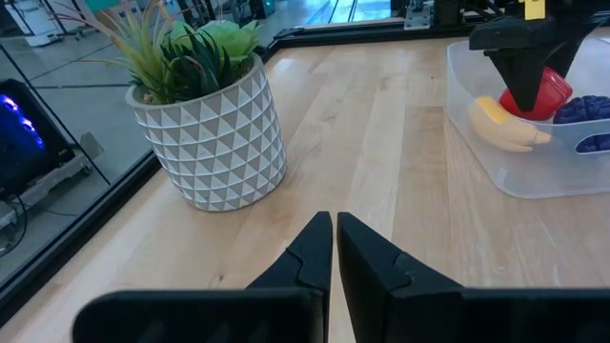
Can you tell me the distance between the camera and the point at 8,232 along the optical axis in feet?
5.345

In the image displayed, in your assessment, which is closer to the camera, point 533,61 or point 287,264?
point 287,264

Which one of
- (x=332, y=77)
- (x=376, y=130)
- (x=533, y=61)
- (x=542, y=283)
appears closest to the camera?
(x=542, y=283)

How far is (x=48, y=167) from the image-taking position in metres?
1.818

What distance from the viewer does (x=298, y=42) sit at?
727 mm

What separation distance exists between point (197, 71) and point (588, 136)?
0.312 metres

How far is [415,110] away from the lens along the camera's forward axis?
427 mm

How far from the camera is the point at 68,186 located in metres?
1.893

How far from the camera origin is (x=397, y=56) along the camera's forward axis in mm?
586

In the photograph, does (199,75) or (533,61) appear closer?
(199,75)

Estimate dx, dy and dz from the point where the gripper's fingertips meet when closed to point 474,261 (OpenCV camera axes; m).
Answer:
(0.121, 0.049, 0.132)

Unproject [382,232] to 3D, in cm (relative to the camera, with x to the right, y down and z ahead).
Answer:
(6.8, 5.2, 27.7)

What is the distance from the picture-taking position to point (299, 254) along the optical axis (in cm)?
7.3

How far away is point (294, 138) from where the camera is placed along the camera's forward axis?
421 millimetres

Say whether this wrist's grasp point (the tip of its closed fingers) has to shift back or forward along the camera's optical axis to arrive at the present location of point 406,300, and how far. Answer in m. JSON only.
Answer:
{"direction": "back", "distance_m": 0.057}

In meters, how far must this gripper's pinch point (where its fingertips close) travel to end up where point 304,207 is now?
0.209

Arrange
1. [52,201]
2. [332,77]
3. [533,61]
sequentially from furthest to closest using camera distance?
1. [52,201]
2. [332,77]
3. [533,61]

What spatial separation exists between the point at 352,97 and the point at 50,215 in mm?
1948

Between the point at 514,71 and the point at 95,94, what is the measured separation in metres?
3.725

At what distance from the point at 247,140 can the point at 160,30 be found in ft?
0.391

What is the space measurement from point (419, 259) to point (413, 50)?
47.6 centimetres

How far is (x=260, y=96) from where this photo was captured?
290 millimetres

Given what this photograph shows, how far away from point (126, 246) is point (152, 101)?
0.498 ft

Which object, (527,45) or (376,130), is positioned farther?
(376,130)

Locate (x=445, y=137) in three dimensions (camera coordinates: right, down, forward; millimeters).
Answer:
(166, -45, 368)

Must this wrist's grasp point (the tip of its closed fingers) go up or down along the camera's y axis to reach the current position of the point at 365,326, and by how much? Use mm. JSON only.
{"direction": "down", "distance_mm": 18}

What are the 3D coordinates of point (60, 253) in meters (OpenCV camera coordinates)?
(-0.251, 0.080, 0.310)
